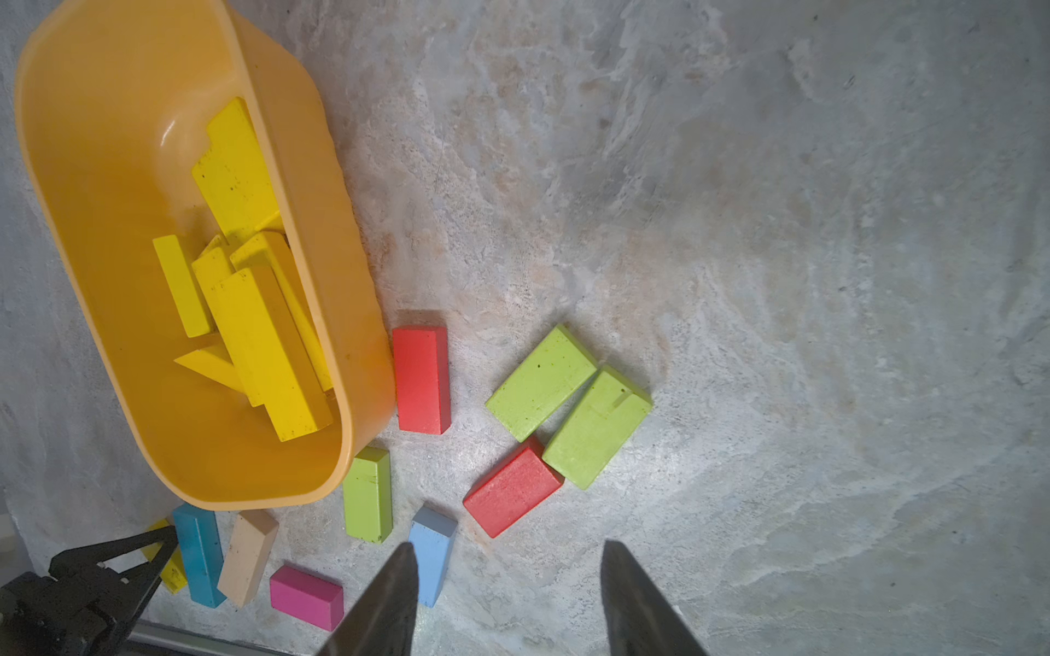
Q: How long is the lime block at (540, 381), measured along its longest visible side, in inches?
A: approximately 2.4 in
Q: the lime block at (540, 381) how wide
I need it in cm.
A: approximately 3.0 cm
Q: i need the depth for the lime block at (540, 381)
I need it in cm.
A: approximately 19.8 cm
